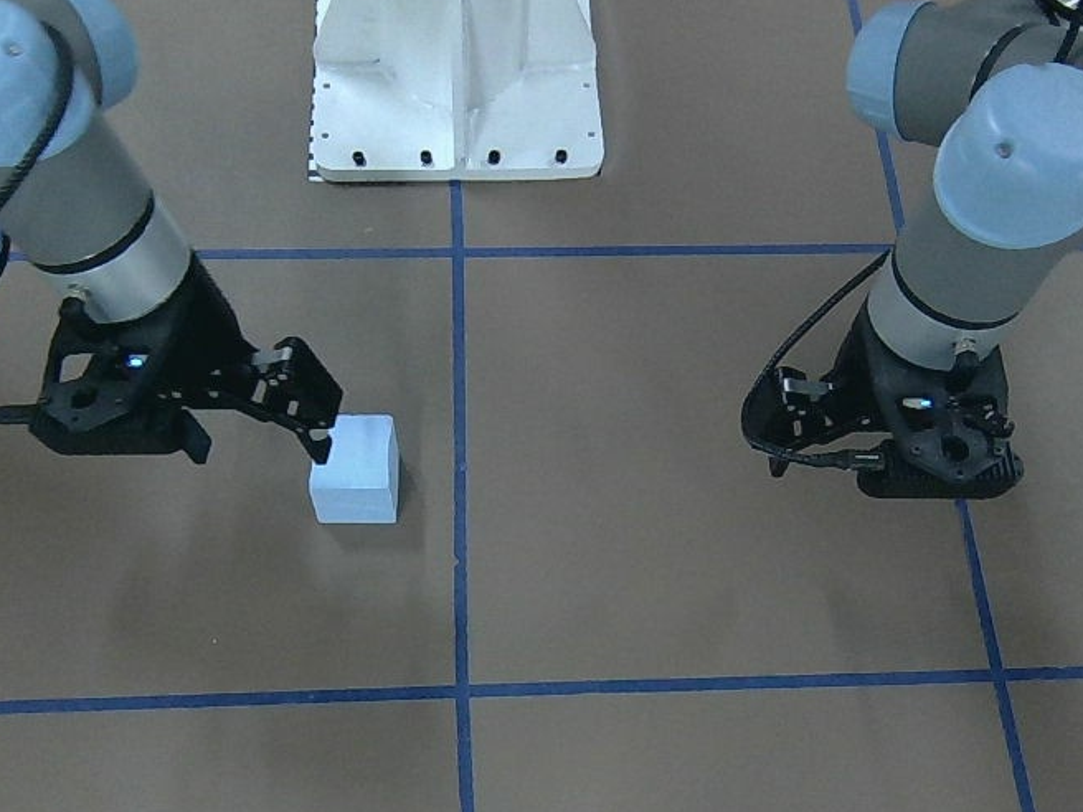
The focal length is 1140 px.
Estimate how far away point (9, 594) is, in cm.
84.8
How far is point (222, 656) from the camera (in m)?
0.840
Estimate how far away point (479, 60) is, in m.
0.986
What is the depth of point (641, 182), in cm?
104.2
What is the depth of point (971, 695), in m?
0.851
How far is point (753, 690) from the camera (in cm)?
84.6
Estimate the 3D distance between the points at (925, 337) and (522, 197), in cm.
51.9
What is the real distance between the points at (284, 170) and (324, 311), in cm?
15.6
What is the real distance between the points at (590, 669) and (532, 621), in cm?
5.6
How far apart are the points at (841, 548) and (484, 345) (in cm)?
33.8
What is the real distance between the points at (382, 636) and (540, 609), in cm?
12.0
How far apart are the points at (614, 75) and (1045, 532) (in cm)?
57.8
